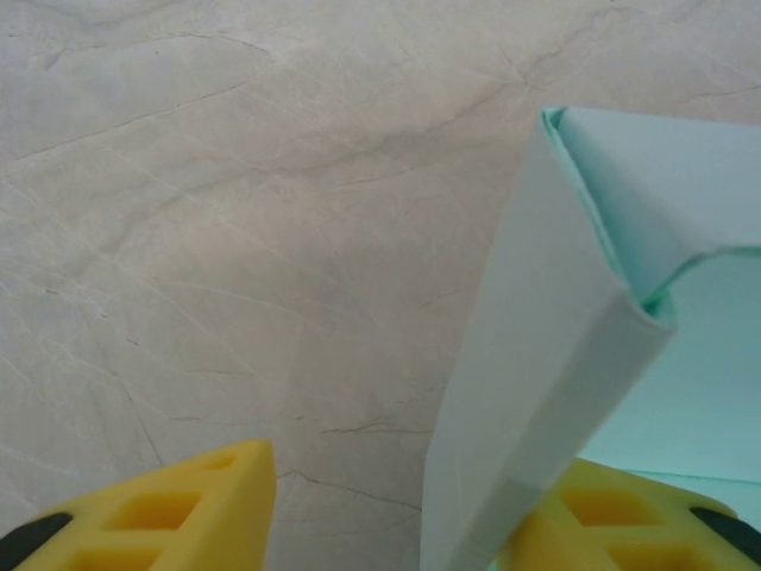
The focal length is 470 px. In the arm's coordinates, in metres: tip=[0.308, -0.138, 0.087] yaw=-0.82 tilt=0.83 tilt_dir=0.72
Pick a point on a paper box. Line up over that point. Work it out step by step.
Paper box: at (627, 246)
Where the gripper would land: (369, 466)
Gap right in the picture ≈ 0.025 m
Gap up in the picture ≈ 0.021 m
Picture right, in the arm's axes = (cos(yaw), sin(yaw)) = (cos(-0.82), sin(-0.82)) = (0.682, -0.731)
Picture up, in the arm's axes = (-sin(yaw), cos(yaw)) = (0.731, 0.682)
Move = gap right × picture right + gap up × picture up = 0.025 × (0.682, -0.731) + 0.021 × (0.731, 0.682) = (0.032, -0.004) m
Target = tip + move = (0.308, -0.138) + (0.032, -0.004) = (0.340, -0.142) m
Distance to move = √(0.032² + (-0.004)²) = 0.032 m
Lined up before moving (within 0.02 m)? 0.032 ≥ 0.02, so no
